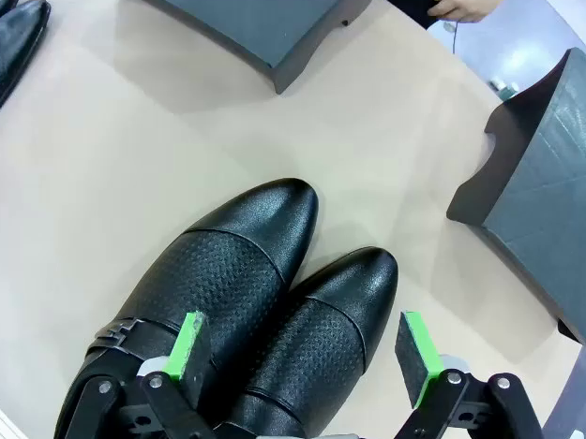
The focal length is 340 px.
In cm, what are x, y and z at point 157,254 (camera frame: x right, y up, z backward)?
(-10.4, -2.6, -24.7)

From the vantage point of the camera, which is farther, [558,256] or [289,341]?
[558,256]

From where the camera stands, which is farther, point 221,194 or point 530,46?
point 530,46

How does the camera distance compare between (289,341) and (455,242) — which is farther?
(455,242)

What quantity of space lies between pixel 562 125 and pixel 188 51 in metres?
0.350

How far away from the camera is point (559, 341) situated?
29.8 centimetres

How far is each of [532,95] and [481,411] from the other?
31.4cm

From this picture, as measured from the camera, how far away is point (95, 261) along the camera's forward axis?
237 millimetres

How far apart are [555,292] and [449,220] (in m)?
0.124

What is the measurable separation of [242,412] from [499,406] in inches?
5.23

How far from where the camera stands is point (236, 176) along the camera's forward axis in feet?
0.876

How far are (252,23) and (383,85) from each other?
0.474 feet

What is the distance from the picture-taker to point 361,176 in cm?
28.5

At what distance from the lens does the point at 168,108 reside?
26.7cm

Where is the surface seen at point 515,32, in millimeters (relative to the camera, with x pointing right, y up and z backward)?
(1547, 1317, -1749)

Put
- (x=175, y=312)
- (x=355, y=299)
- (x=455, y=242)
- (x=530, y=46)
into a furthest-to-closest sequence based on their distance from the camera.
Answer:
(x=530, y=46)
(x=455, y=242)
(x=355, y=299)
(x=175, y=312)

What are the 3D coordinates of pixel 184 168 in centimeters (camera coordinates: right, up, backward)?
(-8.7, 4.1, -26.1)

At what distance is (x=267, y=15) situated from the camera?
0.723 ft

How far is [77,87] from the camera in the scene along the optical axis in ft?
0.838

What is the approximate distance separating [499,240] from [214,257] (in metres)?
0.214

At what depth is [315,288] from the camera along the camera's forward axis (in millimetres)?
226

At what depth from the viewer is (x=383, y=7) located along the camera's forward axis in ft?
1.073

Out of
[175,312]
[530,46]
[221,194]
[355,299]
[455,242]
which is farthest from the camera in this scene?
[530,46]
